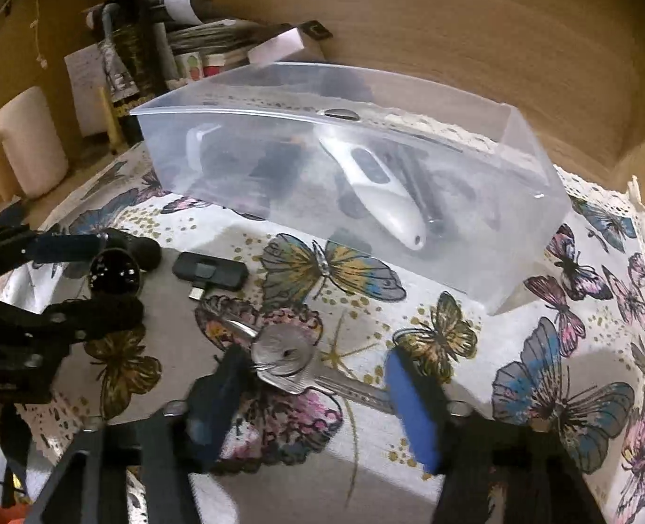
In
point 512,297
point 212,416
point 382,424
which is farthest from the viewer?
point 512,297

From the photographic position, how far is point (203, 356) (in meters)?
0.118

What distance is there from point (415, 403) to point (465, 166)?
85 millimetres

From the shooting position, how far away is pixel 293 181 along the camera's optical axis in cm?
14.4

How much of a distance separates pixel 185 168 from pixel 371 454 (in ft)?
0.640

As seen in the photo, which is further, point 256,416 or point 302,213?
point 302,213

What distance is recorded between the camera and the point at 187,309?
13.4 cm

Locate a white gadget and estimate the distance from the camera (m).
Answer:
(384, 196), 0.126 m

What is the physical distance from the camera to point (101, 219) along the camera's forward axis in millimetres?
185

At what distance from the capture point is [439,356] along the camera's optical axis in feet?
0.391

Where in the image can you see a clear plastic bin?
[530,234]

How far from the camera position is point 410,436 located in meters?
0.077

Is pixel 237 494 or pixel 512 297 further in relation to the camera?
pixel 512 297

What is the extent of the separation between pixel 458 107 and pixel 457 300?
0.176 metres

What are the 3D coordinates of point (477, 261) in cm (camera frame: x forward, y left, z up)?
(12.3, -7.3, 0.1)

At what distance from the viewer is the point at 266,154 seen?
0.452 ft

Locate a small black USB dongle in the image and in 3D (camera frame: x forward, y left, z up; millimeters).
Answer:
(210, 271), at (145, 59, -5)

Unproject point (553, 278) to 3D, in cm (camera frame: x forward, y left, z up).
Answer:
(14.9, -15.5, -0.8)

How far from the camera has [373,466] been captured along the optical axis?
3.45 inches

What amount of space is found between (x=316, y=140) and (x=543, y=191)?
0.096 metres

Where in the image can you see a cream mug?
(31, 144)
